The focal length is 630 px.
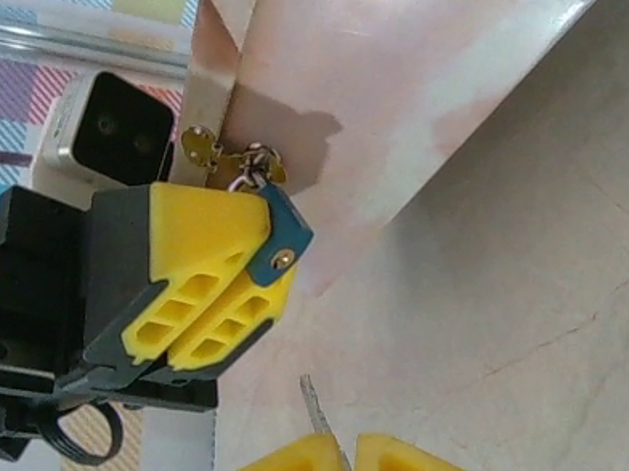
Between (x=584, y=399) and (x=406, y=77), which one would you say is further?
(x=584, y=399)

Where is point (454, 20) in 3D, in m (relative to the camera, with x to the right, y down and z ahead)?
(0.034, -0.052, 0.149)

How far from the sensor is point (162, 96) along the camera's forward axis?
0.91 meters

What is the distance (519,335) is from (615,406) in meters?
0.05

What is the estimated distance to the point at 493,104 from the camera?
17.4 centimetres

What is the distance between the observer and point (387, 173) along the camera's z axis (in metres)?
0.21

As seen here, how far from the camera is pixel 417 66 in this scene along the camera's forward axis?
0.17 metres

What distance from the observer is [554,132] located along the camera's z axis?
0.24 metres

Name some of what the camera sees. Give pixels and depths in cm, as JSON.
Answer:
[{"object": "gold clasp", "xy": [202, 146], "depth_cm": 21.1}]

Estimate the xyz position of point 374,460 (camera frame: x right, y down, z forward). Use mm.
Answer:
(8, 30, 82)

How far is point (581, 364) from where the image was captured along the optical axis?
21.5 cm

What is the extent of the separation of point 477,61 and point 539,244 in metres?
0.10

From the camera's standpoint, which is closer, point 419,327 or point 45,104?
point 419,327

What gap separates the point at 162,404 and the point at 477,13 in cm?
17.7

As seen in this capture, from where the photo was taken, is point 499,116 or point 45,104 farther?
point 45,104

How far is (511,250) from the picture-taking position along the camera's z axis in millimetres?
258

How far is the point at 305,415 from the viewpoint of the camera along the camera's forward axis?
0.46 metres

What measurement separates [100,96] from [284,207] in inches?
4.06
